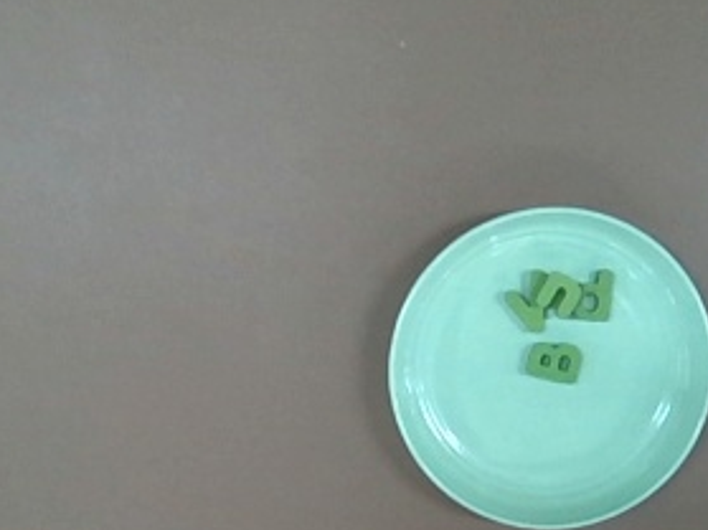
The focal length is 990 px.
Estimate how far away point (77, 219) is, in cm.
62.9
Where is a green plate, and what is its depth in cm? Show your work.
Position in the image: (529, 452)
Edges: (551, 209), (551, 528)
Span in the image = 528 - 209 = 319 px
Physical span ~ 19.9 cm
Distance = focal length * physical span / span in the image = 990 * 19.9 / 319 = 61.8 cm
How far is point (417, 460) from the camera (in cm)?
61.3
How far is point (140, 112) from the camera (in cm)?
61.9
